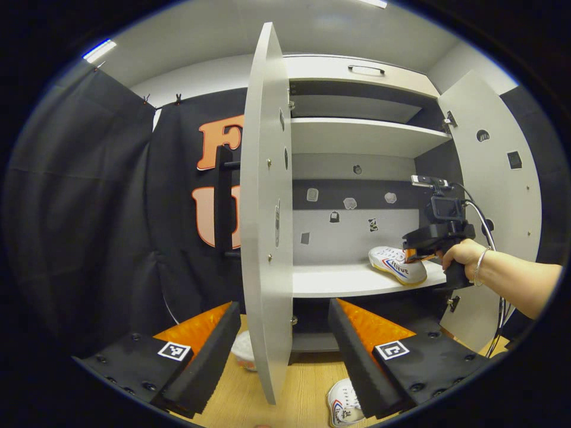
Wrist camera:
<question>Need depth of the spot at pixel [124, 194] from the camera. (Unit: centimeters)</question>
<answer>Maybe 69.6 cm.</answer>
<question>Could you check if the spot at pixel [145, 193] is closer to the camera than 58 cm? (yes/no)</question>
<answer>No</answer>
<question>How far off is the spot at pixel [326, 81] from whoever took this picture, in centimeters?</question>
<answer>I'd estimate 43.8 cm.</answer>
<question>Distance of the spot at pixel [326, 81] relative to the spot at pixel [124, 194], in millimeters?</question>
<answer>They're about 1035 mm apart.</answer>
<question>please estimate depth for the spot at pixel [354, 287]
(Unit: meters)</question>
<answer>Roughly 0.379 m.</answer>
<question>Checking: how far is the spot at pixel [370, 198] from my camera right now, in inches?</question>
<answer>Roughly 24.7 in.</answer>
